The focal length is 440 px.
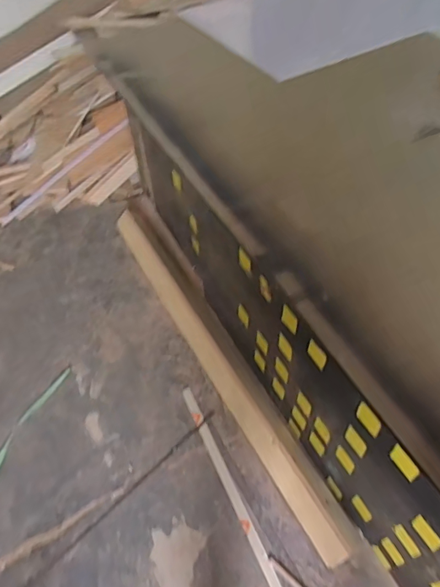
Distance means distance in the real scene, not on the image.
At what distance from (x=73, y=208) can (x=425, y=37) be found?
5.574ft

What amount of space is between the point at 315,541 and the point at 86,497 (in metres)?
0.73

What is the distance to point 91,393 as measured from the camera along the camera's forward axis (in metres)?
1.62

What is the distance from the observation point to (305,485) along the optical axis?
4.384 ft

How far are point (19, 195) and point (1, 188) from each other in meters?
0.11

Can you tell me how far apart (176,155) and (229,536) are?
1.14 m

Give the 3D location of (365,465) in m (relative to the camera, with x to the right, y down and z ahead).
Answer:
(0.364, 0.432, 1.092)

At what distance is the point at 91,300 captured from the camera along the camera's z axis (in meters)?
1.90

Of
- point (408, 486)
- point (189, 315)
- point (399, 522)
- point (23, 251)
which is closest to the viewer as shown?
point (408, 486)

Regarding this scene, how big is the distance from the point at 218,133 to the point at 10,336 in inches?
48.92

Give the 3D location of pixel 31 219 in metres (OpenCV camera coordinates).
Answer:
(-0.956, -0.373, 2.205)

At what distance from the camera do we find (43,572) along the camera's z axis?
126.7 centimetres

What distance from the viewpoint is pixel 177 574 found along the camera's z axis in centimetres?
126.1

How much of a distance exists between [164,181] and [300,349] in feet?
3.52

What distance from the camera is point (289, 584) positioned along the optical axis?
4.096 feet

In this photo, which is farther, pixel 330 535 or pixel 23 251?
pixel 23 251

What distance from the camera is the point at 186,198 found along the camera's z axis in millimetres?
1593

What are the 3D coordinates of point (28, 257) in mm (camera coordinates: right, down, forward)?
(-891, -165, 2026)

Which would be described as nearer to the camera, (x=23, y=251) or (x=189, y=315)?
(x=189, y=315)

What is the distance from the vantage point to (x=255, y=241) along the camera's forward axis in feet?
3.22

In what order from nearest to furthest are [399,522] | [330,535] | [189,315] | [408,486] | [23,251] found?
1. [408,486]
2. [399,522]
3. [330,535]
4. [189,315]
5. [23,251]

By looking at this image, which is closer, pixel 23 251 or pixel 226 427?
pixel 226 427

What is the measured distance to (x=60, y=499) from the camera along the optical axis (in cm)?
142.1
